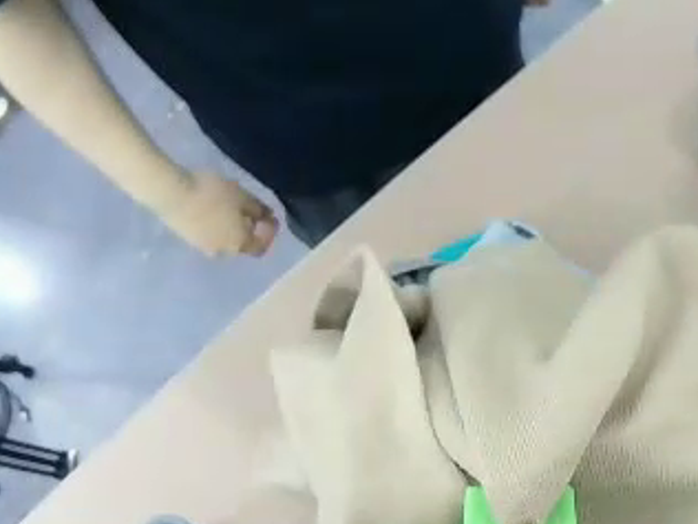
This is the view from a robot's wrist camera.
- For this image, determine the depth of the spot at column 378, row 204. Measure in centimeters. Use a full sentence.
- From the viewpoint of this photo, the spot at column 378, row 204 is 63.3cm away.
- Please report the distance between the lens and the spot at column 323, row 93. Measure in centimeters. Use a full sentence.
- Seen from the camera, the spot at column 323, row 93 lies at a depth of 64.0cm.
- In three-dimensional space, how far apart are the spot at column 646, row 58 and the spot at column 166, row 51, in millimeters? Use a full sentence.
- The spot at column 646, row 58 and the spot at column 166, row 51 are 376mm apart.
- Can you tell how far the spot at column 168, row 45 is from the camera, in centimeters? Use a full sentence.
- Seen from the camera, the spot at column 168, row 45 lies at a depth of 58.2cm.
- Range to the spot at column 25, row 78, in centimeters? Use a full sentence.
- The estimated depth of the spot at column 25, row 78 from the camera is 53.5cm.
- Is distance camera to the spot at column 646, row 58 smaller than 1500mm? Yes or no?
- Yes
